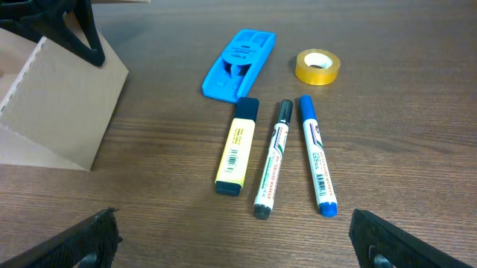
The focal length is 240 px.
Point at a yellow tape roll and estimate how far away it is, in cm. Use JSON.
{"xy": [314, 58], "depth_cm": 32.6}
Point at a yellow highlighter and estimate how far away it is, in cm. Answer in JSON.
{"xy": [232, 167], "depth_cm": 22.1}
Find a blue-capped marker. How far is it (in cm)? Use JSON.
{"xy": [326, 201], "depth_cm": 20.0}
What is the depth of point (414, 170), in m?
0.229
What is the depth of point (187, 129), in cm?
27.9
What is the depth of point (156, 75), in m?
0.347
